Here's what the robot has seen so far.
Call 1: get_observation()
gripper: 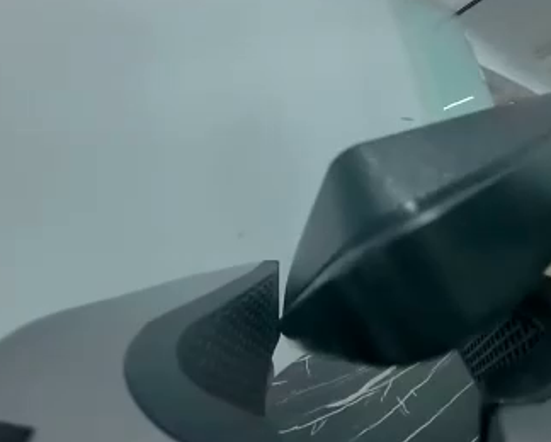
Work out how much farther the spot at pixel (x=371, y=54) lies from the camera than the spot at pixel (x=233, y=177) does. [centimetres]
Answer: 19.4
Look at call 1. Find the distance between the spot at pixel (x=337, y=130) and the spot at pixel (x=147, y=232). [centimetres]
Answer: 64.0
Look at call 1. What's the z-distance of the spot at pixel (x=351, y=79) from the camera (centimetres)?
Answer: 86.1
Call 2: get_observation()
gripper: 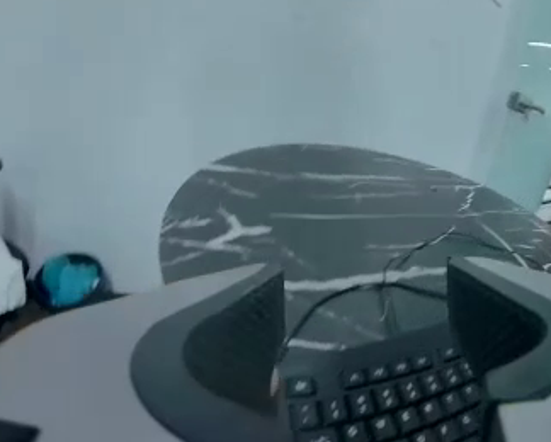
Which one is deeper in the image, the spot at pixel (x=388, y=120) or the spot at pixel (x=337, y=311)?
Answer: spot at pixel (x=388, y=120)
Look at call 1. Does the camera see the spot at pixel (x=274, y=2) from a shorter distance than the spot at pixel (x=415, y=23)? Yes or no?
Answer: yes
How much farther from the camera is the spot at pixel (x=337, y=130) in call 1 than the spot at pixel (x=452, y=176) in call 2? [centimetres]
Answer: 17.3
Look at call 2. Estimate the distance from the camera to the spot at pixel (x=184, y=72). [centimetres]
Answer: 62.7
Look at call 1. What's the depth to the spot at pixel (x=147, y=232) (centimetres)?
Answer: 63.5
